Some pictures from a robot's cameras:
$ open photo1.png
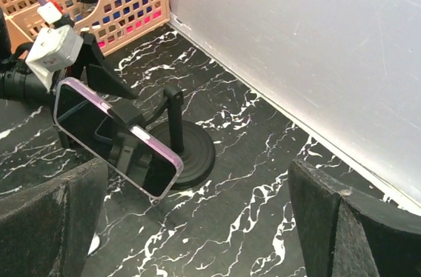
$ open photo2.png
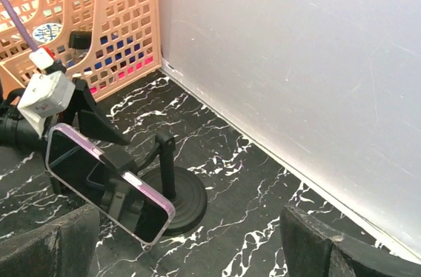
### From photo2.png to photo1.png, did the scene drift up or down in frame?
up

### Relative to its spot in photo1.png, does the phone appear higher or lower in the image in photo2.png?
lower

